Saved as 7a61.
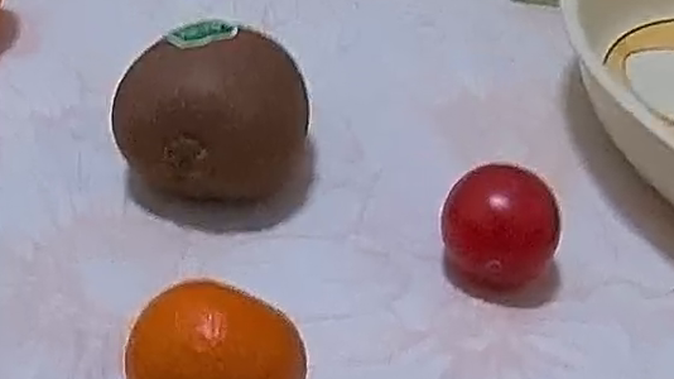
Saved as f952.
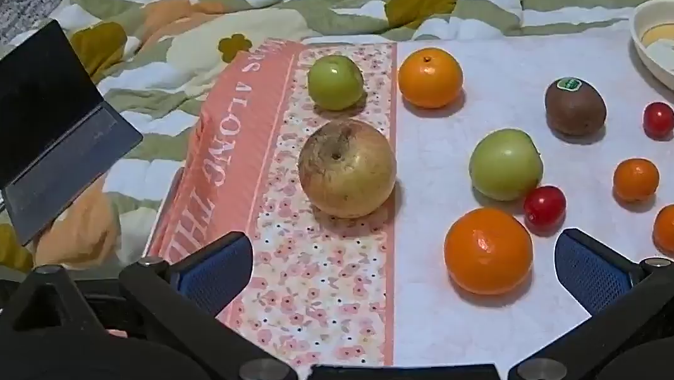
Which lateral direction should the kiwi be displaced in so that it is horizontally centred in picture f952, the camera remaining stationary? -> left
